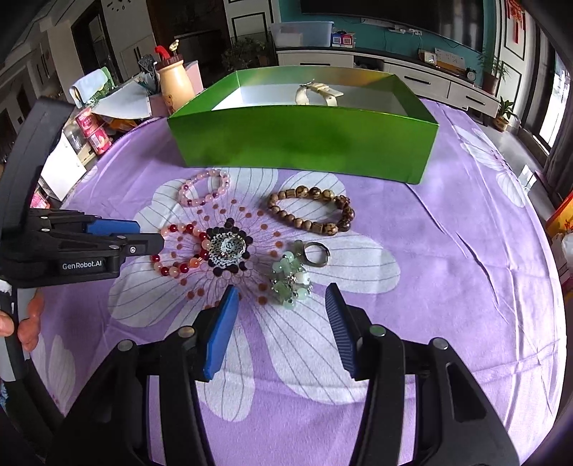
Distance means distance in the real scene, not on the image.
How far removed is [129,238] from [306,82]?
34.3cm

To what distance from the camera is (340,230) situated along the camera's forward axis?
0.561 ft

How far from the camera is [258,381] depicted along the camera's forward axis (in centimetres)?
11.4

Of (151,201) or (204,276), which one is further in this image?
(151,201)

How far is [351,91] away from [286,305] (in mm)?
342

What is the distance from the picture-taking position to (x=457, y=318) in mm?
116

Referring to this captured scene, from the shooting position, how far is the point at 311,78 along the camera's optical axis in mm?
297

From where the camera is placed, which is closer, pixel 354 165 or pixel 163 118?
pixel 354 165

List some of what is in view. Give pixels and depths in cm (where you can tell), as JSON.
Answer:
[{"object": "pink bracelet", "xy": [206, 188]}, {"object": "brown bracelet", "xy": [312, 210]}, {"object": "purple cloth", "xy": [448, 251], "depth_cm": 15.0}, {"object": "green box", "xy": [304, 143], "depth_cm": 19.5}]

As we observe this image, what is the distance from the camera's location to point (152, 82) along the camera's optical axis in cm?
37.4

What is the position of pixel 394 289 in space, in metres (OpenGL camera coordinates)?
(0.080, -0.040, -0.140)

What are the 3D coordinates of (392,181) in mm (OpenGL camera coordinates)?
(113, 54, -204)

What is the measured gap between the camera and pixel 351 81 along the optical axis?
11.18 inches

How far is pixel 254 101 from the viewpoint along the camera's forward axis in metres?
0.353

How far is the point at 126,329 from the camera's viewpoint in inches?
5.34

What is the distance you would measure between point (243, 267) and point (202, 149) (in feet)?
0.484

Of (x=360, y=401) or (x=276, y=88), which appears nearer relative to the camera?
(x=360, y=401)

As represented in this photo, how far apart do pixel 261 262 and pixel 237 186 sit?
0.095m
